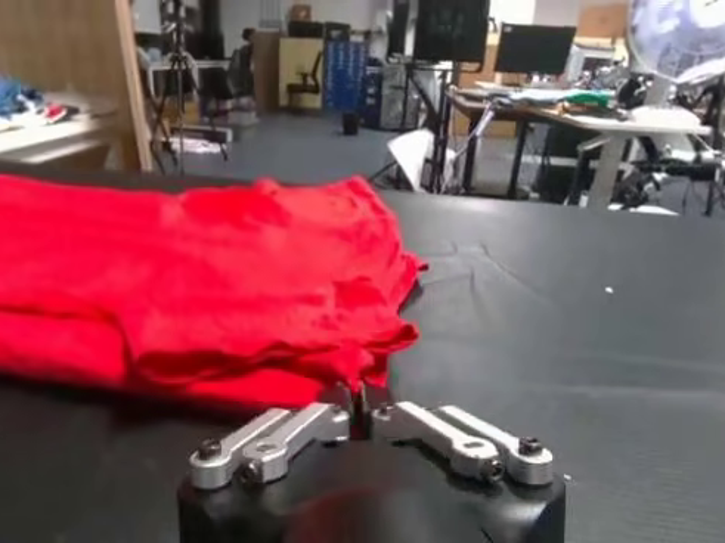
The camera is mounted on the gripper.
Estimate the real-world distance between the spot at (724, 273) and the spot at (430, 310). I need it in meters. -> 0.28 m
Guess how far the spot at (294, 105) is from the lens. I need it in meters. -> 6.84 m
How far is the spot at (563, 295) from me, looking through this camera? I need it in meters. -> 0.38 m
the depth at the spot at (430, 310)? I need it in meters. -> 0.35 m
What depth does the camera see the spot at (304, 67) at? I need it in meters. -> 6.66 m
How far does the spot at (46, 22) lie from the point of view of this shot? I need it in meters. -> 1.30 m
